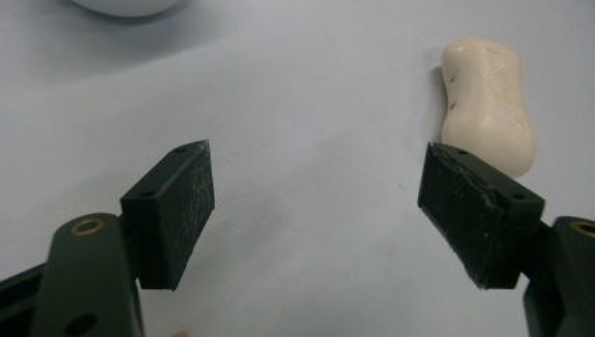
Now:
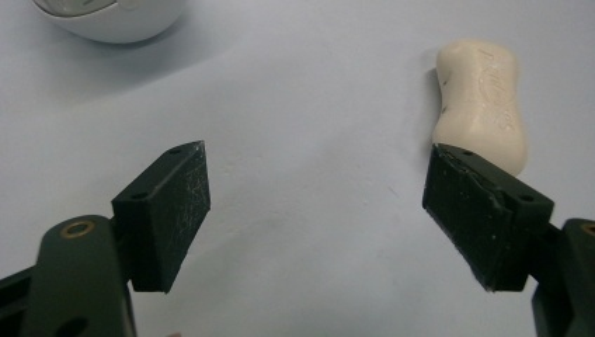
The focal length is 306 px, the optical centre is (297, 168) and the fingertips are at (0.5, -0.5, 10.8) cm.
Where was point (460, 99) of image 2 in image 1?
[469, 95]
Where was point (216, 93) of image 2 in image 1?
[219, 79]
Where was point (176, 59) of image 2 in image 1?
[178, 40]
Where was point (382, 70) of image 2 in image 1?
[387, 66]
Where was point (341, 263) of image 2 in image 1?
[351, 260]
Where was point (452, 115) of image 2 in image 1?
[462, 111]
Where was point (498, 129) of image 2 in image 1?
[509, 126]
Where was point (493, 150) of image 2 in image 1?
[503, 147]
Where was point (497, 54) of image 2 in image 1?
[503, 52]
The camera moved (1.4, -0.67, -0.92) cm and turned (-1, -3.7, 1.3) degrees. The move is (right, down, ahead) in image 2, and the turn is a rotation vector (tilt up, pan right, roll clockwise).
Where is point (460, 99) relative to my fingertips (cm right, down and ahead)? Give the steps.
Match in image 1: (469, 95)
Lens distortion: small
With the camera's turn undone = (469, 95) rotated by (1, 3.7, -1.3) degrees = (495, 82)
Disparity in x = 495 − 460 = 35 px
Pixels from centre = 495 − 297 = 198 px
Depth = (focal length × move right − pixels from centre × move ahead) ÷ disparity = (306 × 1.4 − 198 × (-0.92)) ÷ 35 = (428.4 − (-182.16)) ÷ 35 = 610.56 ÷ 35 = 17.4 cm
Right of the camera = (x − centre x) × depth ÷ focal length = (460 − 297) × 17.4 ÷ 306 = 9.3 cm
Down from the camera = (y − centre y) × depth ÷ focal length = (99 − 168) × 17.4 ÷ 306 = -3.9 cm
From the fingertips = (right, down, depth) − fingertips = (9.3, -3.9, 17.4) − (0.5, -0.5, 10.8) = (8.8, -3.4, 6.6) cm
If I closed now, would that point be between the fingertips? no
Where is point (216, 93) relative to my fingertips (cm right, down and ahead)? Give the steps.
Match in image 1: (219, 79)
Lens distortion: small
With the camera's turn undone = (219, 79) rotated by (1, 3.7, -1.3) degrees = (237, 76)
Disparity in x = 237 − 216 = 21 px
Pixels from centre = 237 − 297 = -60 px
Depth = (focal length × move right − pixels from centre × move ahead) ÷ disparity = (306 × 1.4 − (-60) × (-0.92)) ÷ 21 = (428.4 − 55.2) ÷ 21 = 373.2 ÷ 21 = 17.8 cm
Right of the camera = (x − centre x) × depth ÷ focal length = (216 − 297) × 17.8 ÷ 306 = -4.7 cm
Down from the camera = (y − centre y) × depth ÷ focal length = (93 − 168) × 17.8 ÷ 306 = -4.4 cm
From the fingertips = (right, down, depth) − fingertips = (-4.7, -4.4, 17.8) − (0.5, -0.5, 10.8) = (-5.2, -3.9, 7.0) cm
If I closed now, would that point be between the fingertips? no
